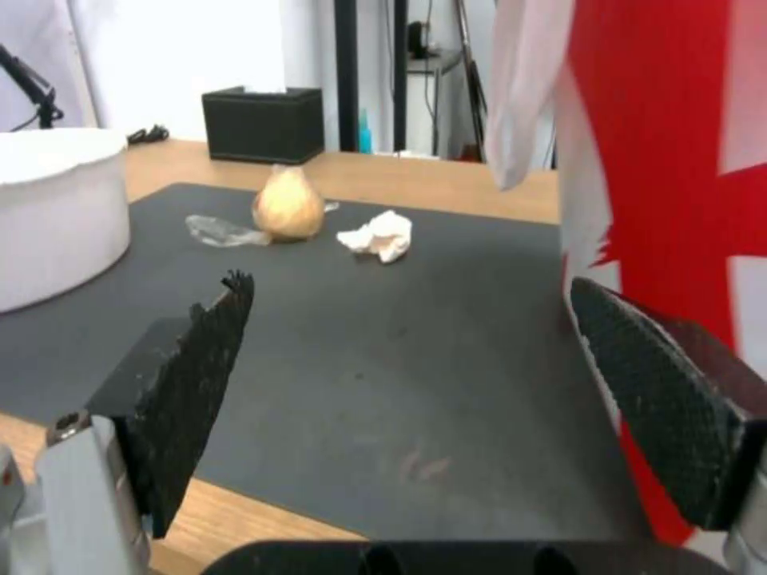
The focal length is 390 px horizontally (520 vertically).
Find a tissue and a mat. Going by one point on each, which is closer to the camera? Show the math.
Tissue: pixel (378, 235), depth ≈ 42.8 cm
Mat: pixel (383, 336), depth ≈ 34.1 cm
Depths: 34.1 < 42.8
Closer: mat
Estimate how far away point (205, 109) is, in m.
0.745
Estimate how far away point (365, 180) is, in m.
0.672
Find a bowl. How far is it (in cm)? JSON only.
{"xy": [56, 207], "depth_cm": 35.1}
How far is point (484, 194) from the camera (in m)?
0.617
